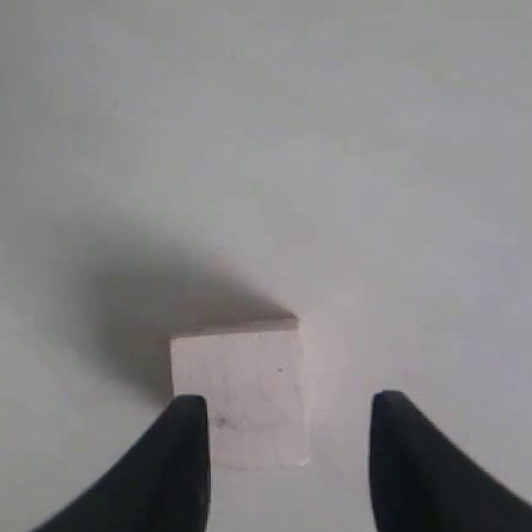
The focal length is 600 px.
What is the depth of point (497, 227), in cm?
21.3
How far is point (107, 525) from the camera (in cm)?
7.4
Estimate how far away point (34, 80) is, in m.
0.217
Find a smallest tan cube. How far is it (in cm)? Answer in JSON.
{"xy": [244, 368], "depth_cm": 17.7}
